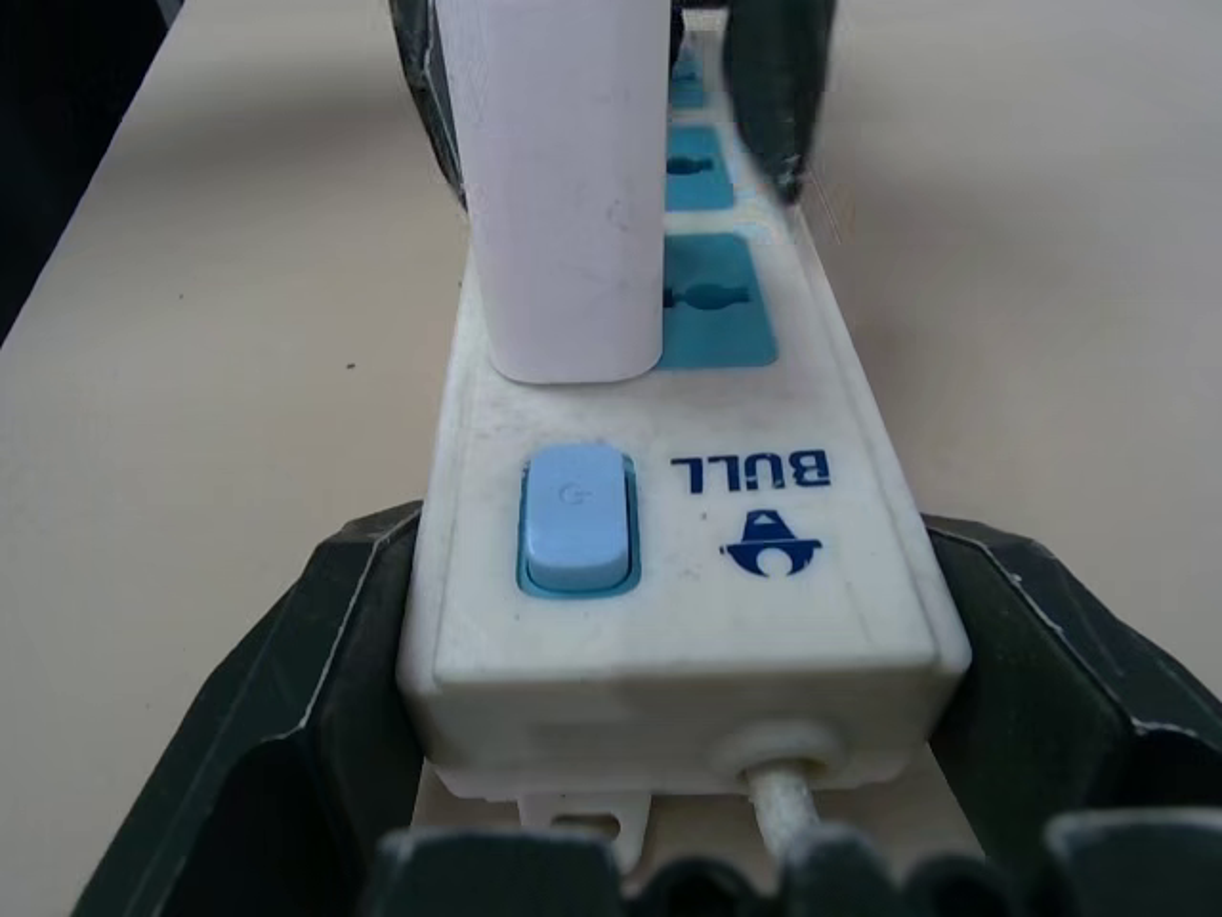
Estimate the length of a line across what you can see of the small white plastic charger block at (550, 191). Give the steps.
Actual span ≈ 2.1 cm
Opposite edges: (466, 191), (663, 191)
Span in the image = 663 - 466 = 197 px
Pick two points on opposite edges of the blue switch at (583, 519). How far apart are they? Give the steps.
Actual span ≈ 1.1 cm
Opposite edges: (524, 519), (629, 519)
Span in the image = 629 - 524 = 105 px
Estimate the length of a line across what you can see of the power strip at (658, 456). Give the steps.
Actual span ≈ 5.7 cm
Opposite edges: (419, 549), (864, 377)
Span in the image = sqrt((864 - 419)^2 + (549 - 377)^2) = 477 px
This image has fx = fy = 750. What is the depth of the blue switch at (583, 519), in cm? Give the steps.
Distance = focal length * actual span / span in the image = 750 * 1.1 / 105 = 7.9 cm
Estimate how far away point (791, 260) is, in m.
0.11
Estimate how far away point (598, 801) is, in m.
0.09
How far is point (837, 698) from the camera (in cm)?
7.1
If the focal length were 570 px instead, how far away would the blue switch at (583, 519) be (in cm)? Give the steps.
Distance = focal length * actual span / span in the image = 570 * 1.1 / 105 = 6.0 cm
